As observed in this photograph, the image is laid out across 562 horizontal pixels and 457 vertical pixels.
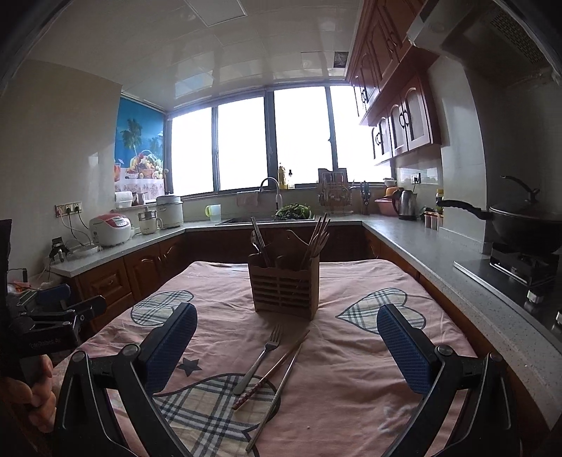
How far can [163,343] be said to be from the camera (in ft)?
0.234

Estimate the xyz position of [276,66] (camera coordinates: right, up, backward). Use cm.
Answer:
(-8.7, 168.2, -158.0)

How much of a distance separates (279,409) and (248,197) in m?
2.036

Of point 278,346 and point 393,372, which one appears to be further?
point 278,346

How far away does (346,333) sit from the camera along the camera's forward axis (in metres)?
0.386

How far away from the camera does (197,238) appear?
1.701 m

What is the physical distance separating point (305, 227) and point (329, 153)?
1063mm

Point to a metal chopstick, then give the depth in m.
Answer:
(278, 393), 0.253 m

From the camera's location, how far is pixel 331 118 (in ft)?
6.663

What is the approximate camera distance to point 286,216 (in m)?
1.771

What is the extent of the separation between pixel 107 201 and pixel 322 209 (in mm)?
1934

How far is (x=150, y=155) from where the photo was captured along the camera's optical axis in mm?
2003

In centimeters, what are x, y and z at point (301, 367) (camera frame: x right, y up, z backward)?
(2.5, -20.4, -30.7)

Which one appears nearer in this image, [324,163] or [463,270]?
[463,270]

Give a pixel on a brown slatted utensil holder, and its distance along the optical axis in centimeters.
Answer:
[285,286], 45.7 centimeters

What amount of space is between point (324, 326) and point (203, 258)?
5.015 ft

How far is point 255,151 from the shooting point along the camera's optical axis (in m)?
2.240

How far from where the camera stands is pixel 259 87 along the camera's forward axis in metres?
2.000

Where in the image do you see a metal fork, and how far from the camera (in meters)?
(261, 358), 0.335 meters

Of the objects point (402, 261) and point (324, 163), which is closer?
point (402, 261)

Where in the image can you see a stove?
(523,265)
